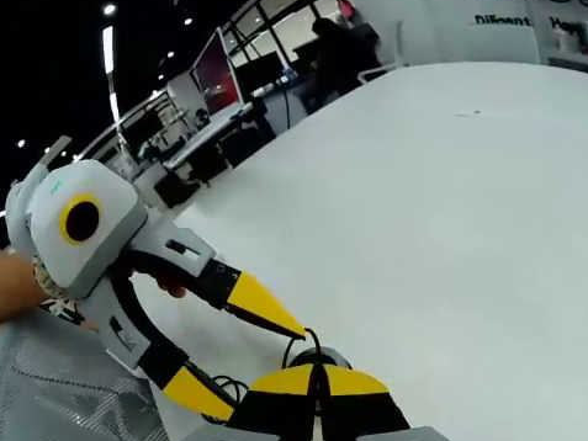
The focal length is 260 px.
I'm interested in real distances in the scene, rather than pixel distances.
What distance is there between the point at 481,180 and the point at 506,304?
144 mm

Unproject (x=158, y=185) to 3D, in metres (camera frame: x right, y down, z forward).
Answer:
(-1.799, -0.481, 3.106)

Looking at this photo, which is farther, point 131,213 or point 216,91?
point 216,91

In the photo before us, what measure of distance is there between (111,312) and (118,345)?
20 mm

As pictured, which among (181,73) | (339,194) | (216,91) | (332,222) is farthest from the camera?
(181,73)

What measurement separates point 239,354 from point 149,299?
0.732 ft

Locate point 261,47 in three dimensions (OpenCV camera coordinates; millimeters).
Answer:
(-551, -2660, 3350)

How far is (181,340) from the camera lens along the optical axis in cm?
23.7

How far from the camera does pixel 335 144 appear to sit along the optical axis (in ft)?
1.445

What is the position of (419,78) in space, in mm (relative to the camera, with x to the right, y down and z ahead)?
(359, -432, 626)

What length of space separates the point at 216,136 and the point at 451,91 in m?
0.563

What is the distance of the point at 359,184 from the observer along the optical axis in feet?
1.007

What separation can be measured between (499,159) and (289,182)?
0.298 meters

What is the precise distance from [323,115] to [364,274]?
56.3cm

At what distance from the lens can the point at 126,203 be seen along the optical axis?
0.129 metres

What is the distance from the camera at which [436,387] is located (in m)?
0.108

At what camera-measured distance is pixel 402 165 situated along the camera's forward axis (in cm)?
29.7

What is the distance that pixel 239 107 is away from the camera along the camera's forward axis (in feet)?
2.012

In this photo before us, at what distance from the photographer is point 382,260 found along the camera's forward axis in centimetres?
20.1

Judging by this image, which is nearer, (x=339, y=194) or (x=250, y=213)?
(x=339, y=194)

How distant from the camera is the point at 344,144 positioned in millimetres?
424

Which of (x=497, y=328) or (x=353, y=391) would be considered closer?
(x=353, y=391)

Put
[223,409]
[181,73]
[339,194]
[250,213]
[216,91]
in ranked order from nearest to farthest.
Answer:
1. [223,409]
2. [339,194]
3. [250,213]
4. [216,91]
5. [181,73]
